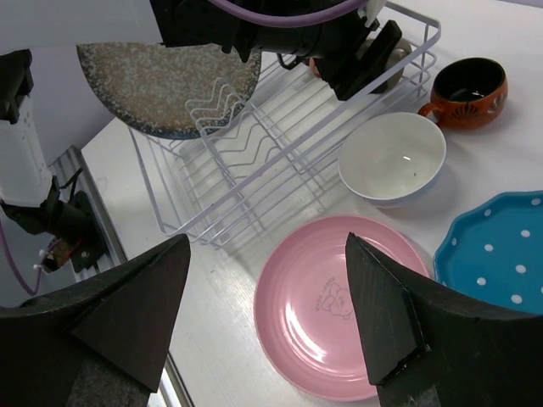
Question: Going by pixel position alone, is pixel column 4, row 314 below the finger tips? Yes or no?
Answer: Yes.

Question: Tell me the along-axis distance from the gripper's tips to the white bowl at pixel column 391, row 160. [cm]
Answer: 22.8 cm.

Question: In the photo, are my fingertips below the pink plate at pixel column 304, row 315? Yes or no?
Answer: No.

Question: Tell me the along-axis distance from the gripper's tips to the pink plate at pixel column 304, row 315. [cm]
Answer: 6.6 cm.

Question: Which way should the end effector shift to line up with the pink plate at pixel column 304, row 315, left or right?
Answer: Right.

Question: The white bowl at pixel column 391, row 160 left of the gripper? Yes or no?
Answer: No.

